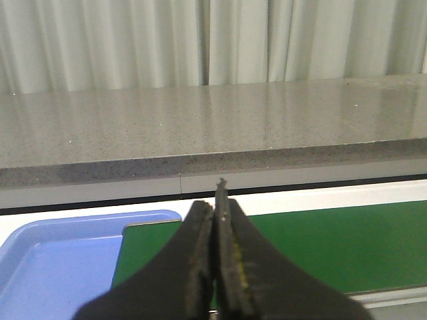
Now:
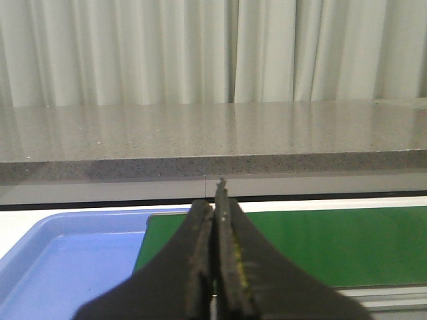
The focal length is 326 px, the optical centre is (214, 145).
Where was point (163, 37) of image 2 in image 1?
[132, 17]
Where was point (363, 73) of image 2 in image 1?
[336, 51]
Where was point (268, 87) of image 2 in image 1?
[242, 68]
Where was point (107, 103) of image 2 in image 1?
[77, 88]
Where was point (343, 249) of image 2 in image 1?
[309, 255]
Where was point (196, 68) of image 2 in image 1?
[168, 50]
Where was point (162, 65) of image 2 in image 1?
[132, 47]
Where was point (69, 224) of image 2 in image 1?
[45, 232]
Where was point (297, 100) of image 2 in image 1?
[271, 80]
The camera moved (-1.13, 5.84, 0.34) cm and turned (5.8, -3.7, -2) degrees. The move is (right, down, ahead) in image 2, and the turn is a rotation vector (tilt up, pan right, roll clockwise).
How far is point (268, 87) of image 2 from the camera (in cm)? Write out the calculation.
Same point in image 1: (242, 68)
Lens distortion: small
With the camera's turn undone = (242, 68) rotated by (-5.8, 3.7, 2) degrees = (265, 103)
Shift in y = 103 - 87 = 16 px
Pixels from centre = 103 - 145 = -42 px
Depth = (focal length * move down - pixels from centre * move ahead) / shift = (326 * 5.84 - (-42) * 0.34) / 16 = (1903.84 - (-14.28)) / 16 = 1918.12 / 16 = 119.9 cm
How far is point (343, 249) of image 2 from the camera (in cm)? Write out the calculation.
Same point in image 1: (309, 255)
Lens distortion: small
With the camera's turn undone = (309, 255) rotated by (-5.8, 3.7, 2) degrees = (332, 300)
Shift in y = 300 - 249 = 51 px
Pixels from centre = 300 - 145 = 155 px
Depth = (focal length * move down - pixels from centre * move ahead) / shift = (326 * 5.84 - 155 * 0.34) / 51 = (1903.84 - 52.7) / 51 = 1851.14 / 51 = 36.3 cm
